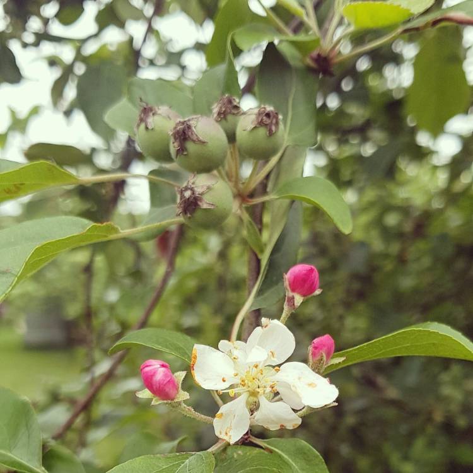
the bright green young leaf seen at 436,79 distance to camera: 34 centimetres
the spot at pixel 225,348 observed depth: 18 centimetres
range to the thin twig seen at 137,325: 28 centimetres
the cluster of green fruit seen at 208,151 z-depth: 20 centimetres
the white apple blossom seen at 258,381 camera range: 18 centimetres
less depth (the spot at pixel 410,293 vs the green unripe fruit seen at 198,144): The green unripe fruit seen at 198,144
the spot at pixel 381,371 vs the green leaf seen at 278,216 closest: The green leaf seen at 278,216
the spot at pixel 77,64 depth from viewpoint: 35 centimetres
